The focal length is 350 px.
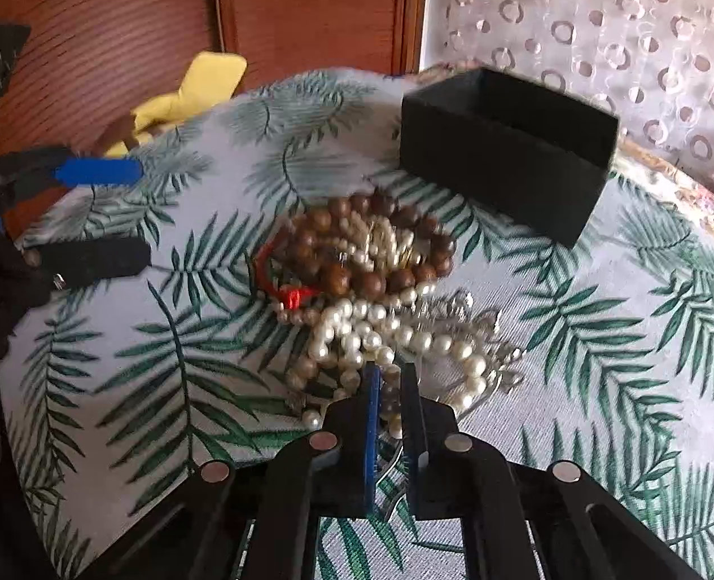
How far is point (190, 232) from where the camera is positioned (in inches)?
7.91

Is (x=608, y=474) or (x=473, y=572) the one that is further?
(x=608, y=474)

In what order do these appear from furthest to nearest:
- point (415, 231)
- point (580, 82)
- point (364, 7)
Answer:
point (580, 82) > point (364, 7) > point (415, 231)

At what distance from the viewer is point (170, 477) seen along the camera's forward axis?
0.112m

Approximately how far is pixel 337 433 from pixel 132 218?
8.89 inches

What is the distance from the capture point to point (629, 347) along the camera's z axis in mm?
135

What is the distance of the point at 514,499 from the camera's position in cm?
5.6

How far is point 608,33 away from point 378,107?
184.6 cm

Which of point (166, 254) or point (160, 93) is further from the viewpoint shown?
point (160, 93)

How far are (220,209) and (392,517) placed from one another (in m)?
0.199

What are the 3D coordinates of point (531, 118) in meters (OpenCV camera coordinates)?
(0.142, -0.144, 0.237)

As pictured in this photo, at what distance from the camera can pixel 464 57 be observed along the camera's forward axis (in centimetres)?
176.0

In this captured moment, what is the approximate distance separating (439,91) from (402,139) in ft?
0.162

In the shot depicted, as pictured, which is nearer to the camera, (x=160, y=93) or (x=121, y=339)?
(x=121, y=339)

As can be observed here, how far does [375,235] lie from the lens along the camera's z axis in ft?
0.555

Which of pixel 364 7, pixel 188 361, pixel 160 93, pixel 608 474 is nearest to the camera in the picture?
pixel 608 474

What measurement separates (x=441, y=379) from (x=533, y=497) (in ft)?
0.221

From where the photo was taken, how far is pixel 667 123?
43.52 inches

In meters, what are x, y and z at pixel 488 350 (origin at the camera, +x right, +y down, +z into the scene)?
(0.052, 0.024, 0.129)

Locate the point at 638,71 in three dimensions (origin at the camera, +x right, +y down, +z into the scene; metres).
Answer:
(1.407, -1.142, 1.066)

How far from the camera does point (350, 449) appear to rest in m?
0.080

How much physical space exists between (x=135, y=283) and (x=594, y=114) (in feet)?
1.123

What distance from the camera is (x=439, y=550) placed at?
9.4 cm
